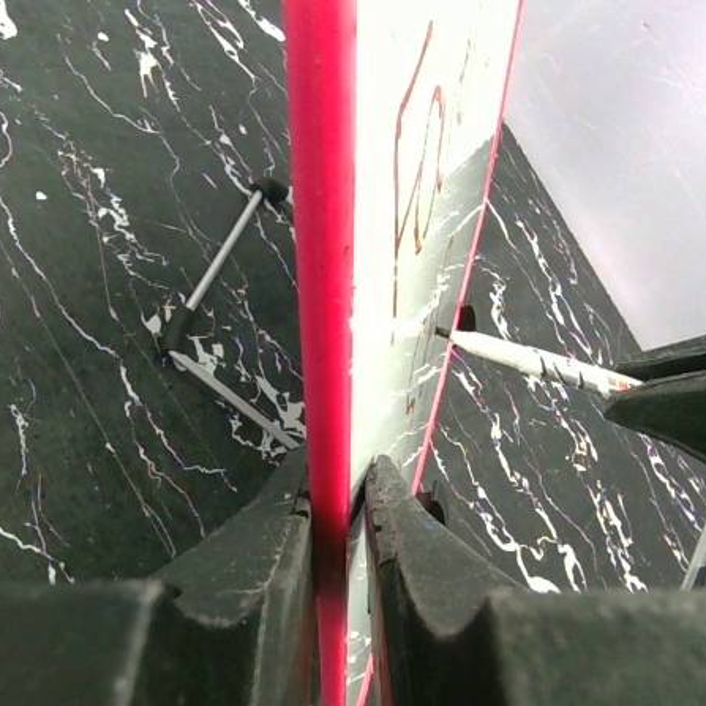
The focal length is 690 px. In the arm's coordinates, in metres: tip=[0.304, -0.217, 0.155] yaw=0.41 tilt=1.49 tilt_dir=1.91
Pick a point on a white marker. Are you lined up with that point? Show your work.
White marker: at (533, 362)
Spot straight below the gripper: (77, 604)
Offset right in the image ≈ 0.100 m
Offset up in the image ≈ 0.081 m
Image right, in the arm's axes = (cos(yaw), sin(yaw)) = (cos(0.41), sin(0.41)) = (0.917, 0.399)
Image up, in the arm's axes = (-sin(yaw), cos(yaw)) = (-0.399, 0.917)
Move = offset right · image right + offset up · image up = 0.100 · (0.917, 0.399) + 0.081 · (-0.399, 0.917) = (0.059, 0.114) m
New position = tip + move = (0.304, -0.217) + (0.059, 0.114) = (0.363, -0.103) m
Length of the move = √(0.059² + 0.114²) = 0.128 m
Lined up (within 0.02 m)? 0.128 ≥ 0.02, so no
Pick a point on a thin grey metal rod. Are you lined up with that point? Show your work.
Thin grey metal rod: at (253, 201)
Spot straight below the gripper: (77, 604)
Offset right in the image ≈ 0.044 m
Offset up in the image ≈ 0.231 m
Image right, in the arm's axes = (cos(yaw), sin(yaw)) = (cos(0.41), sin(0.41)) = (0.917, 0.399)
Image up, in the arm's axes = (-sin(yaw), cos(yaw)) = (-0.399, 0.917)
Move = offset right · image right + offset up · image up = 0.044 · (0.917, 0.399) + 0.231 · (-0.399, 0.917) = (-0.052, 0.229) m
New position = tip + move = (0.304, -0.217) + (-0.052, 0.229) = (0.252, 0.012) m
Length of the move = √((-0.052)² + 0.229²) = 0.235 m
Lined up (within 0.02 m)? 0.235 ≥ 0.02, so no
